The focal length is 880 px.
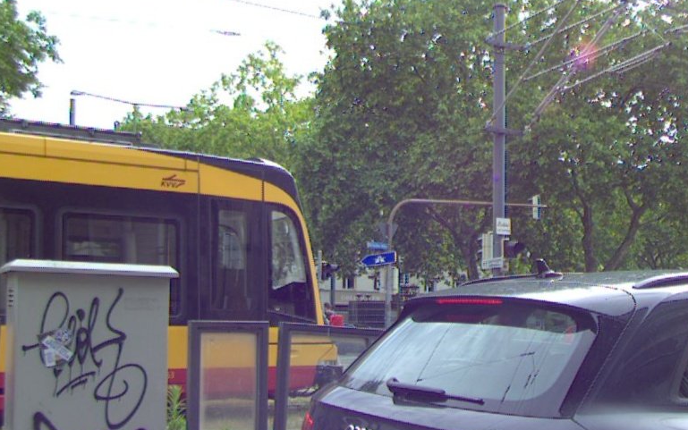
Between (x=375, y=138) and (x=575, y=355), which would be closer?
(x=575, y=355)

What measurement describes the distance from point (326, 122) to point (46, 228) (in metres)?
36.8

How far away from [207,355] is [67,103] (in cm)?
2384

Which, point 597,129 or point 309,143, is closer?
point 597,129

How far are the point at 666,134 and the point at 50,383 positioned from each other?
37.0m

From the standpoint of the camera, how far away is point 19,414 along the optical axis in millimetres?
4515

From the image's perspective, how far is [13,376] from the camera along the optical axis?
4.50 metres

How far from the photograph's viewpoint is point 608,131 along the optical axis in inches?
1445

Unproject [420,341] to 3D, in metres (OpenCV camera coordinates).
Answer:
(0.32, 0.51, 3.67)

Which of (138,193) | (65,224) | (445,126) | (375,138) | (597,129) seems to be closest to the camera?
(138,193)

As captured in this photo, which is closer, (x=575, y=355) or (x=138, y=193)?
(x=575, y=355)

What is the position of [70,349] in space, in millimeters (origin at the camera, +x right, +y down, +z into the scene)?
(-1439, 690, 4654)

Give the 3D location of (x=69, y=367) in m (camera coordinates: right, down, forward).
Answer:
(-1.45, 0.78, 4.64)

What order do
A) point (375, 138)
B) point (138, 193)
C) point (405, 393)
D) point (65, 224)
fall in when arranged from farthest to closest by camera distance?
point (375, 138) > point (65, 224) > point (138, 193) > point (405, 393)

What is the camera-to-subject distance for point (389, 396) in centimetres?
296

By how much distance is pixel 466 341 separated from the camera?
4096mm

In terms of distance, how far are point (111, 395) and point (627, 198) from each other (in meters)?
45.8

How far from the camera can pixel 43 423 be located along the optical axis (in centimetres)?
457

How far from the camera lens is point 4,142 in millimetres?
10202

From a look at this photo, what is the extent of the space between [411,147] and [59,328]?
41201mm

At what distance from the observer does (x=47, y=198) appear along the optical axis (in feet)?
34.0

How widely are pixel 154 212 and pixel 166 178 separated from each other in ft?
1.45

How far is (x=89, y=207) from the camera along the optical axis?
10.6 meters
